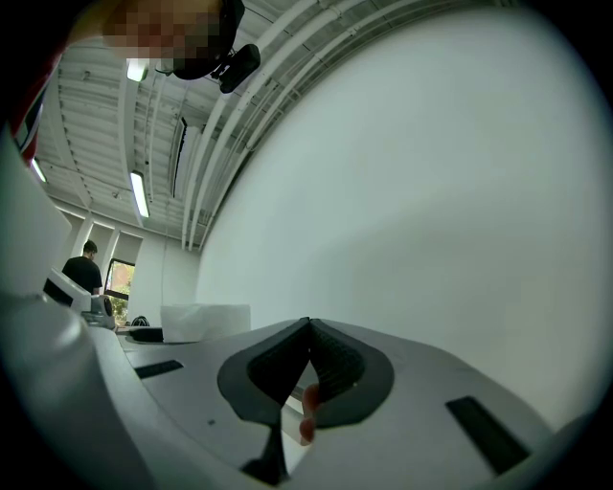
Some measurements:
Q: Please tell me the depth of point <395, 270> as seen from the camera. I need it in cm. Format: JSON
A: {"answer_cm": 17.6}
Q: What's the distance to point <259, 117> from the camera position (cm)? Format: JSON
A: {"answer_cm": 107.2}
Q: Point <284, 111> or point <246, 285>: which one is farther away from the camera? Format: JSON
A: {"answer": "point <284, 111>"}
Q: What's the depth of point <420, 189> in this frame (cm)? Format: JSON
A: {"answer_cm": 17.2}
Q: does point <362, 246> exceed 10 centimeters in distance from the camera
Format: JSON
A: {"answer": true}
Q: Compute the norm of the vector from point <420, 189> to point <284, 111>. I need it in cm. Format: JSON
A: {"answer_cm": 149.0}
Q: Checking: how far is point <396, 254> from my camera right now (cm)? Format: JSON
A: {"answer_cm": 18.0}
